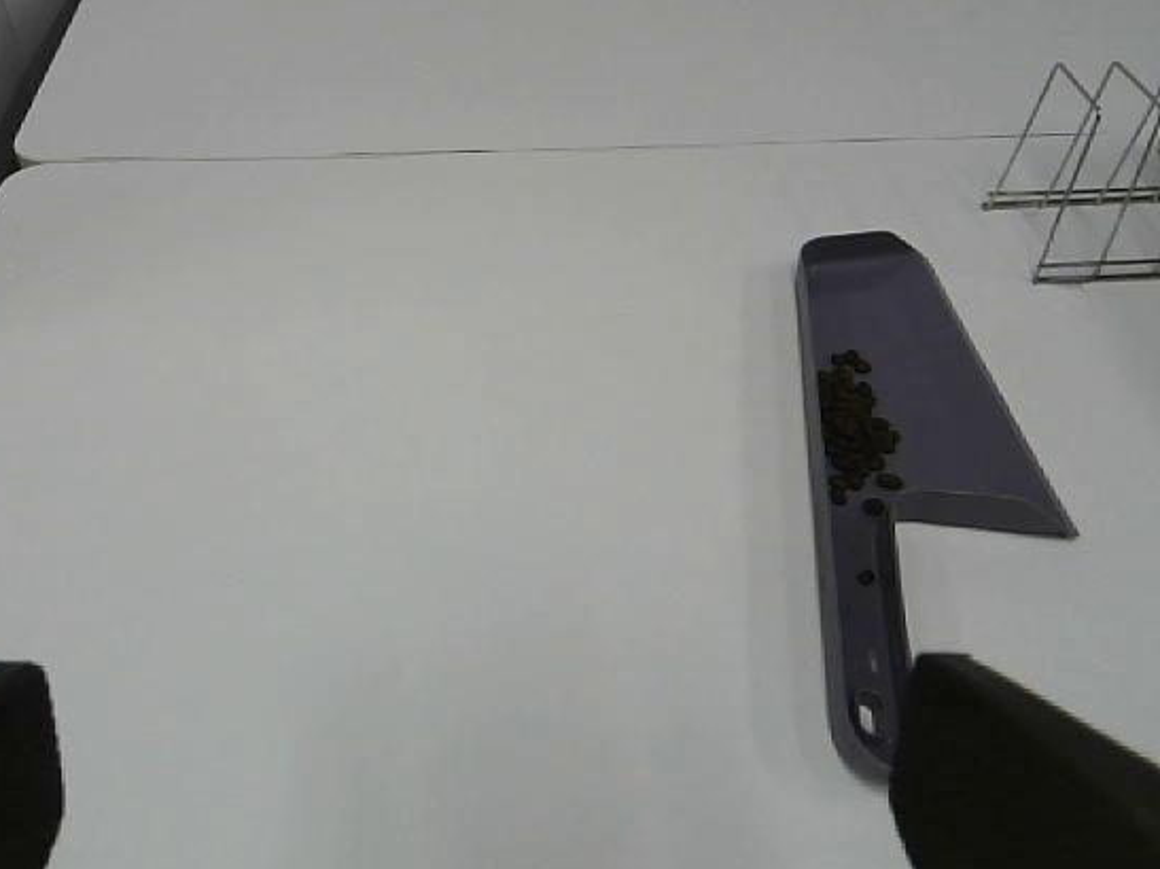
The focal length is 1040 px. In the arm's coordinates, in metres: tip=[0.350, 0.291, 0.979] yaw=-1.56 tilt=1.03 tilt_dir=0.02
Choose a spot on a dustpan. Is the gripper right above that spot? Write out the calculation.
Dustpan: at (927, 418)
Going straight down, the gripper lands: below the picture
Error right in the picture ≈ 0.213 m
Error up in the picture ≈ 0.267 m
Picture right, in the arm's axes = (cos(yaw), sin(yaw)) = (cos(-1.56), sin(-1.56)) = (0.011, -1.000)
Picture up, in the arm's axes = (-sin(yaw), cos(yaw)) = (1.000, 0.011)
Move = error right · picture right + error up · picture up = 0.213 · (0.011, -1.000) + 0.267 · (1.000, 0.011) = (0.269, -0.210) m
Target = tip + move = (0.350, 0.291) + (0.269, -0.210) = (0.619, 0.081) m
Distance to move = √(0.269² + (-0.210)²) = 0.341 m
Lined up (within 0.02 m)? 0.341 ≥ 0.02, so no
